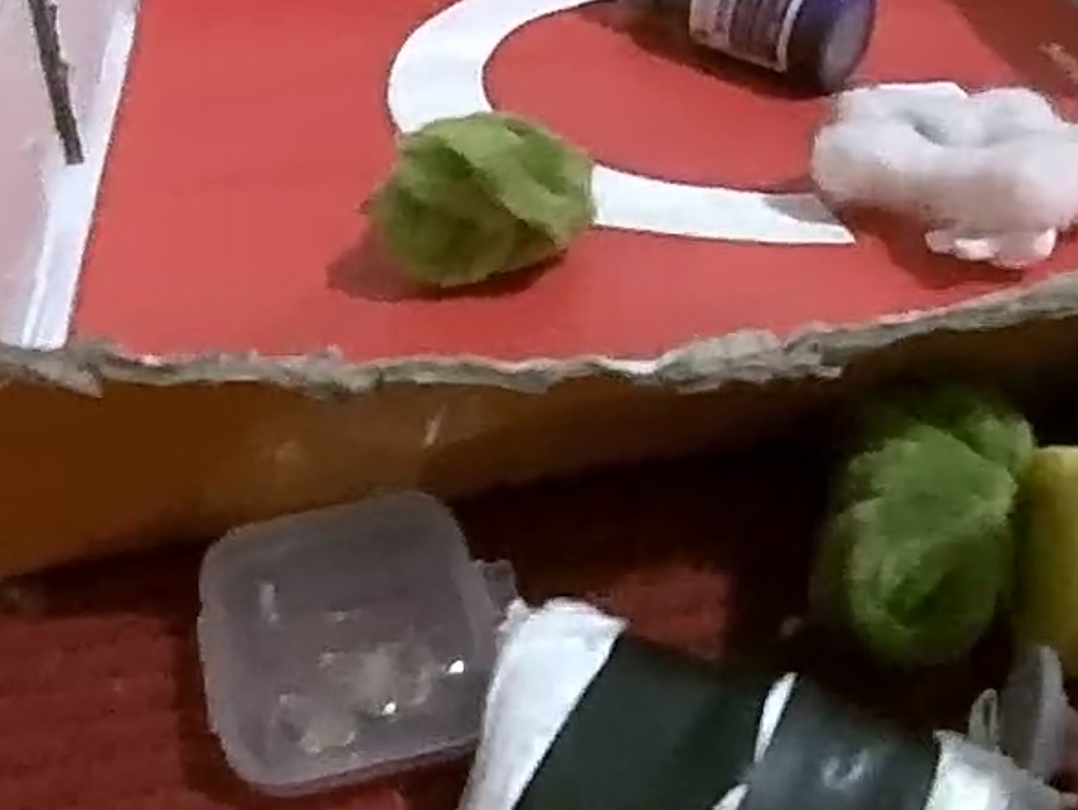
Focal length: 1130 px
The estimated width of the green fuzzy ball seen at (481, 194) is 1.4in.
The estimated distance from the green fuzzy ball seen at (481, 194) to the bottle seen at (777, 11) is 4.1in.
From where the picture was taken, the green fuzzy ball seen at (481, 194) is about 6.2in away.
